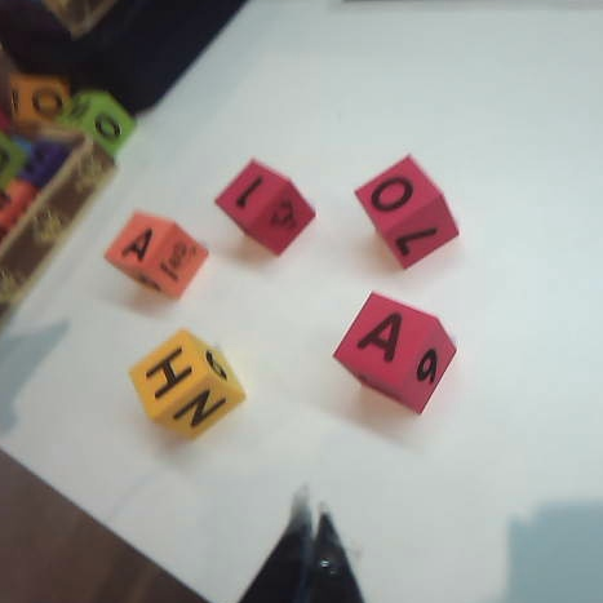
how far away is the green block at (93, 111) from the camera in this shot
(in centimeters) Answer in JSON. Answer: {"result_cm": 62.7}
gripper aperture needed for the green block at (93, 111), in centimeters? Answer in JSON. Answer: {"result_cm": 4.8}
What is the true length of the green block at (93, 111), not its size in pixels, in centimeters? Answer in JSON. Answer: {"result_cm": 7.1}
